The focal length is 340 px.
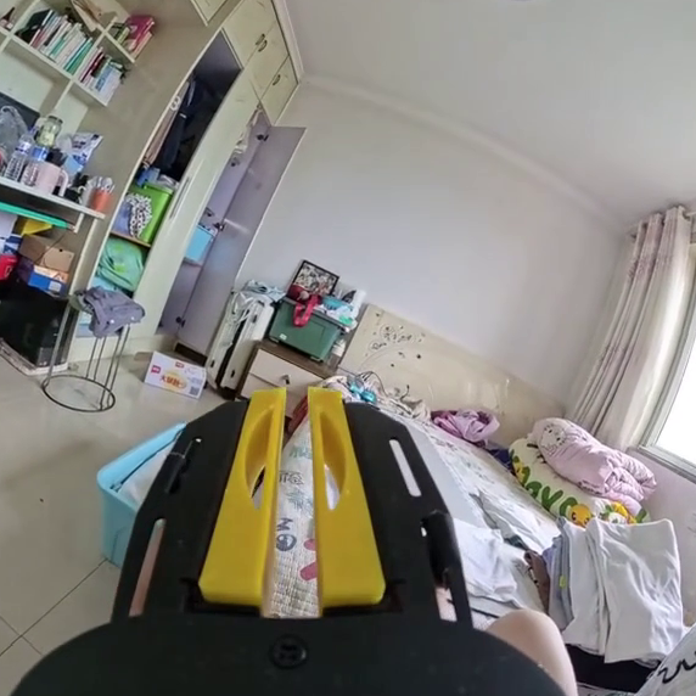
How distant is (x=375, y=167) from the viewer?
2838mm

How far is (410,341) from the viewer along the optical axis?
112.15 inches

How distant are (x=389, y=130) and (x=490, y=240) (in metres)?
1.33

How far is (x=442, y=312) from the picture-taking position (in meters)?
2.87

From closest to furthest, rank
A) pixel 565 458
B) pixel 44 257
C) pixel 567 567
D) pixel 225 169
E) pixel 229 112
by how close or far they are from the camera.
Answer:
pixel 567 567, pixel 44 257, pixel 565 458, pixel 229 112, pixel 225 169

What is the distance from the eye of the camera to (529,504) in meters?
1.54

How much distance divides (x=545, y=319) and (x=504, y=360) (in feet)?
1.84

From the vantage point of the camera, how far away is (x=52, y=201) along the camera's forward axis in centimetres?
122.0

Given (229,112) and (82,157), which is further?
(229,112)

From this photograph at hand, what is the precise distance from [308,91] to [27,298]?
3.00 metres

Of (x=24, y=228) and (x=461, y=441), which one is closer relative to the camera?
(x=24, y=228)

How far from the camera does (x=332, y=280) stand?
2.88 m

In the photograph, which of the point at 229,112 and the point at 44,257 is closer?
the point at 44,257

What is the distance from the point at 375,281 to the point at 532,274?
142.9 centimetres

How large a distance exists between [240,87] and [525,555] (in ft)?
10.16

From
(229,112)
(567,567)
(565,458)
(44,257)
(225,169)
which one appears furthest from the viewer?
(225,169)

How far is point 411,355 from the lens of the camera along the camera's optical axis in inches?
111.77

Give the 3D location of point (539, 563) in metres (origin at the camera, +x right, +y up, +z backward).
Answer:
(0.573, -0.591, -0.779)

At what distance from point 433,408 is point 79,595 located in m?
2.64

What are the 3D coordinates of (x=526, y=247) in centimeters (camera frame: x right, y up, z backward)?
(161.5, 91.6, -283.9)

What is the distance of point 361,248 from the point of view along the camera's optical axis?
9.422 ft

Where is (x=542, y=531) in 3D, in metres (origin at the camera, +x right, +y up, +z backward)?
(0.824, -0.716, -1.164)

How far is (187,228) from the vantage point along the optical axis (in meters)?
2.37
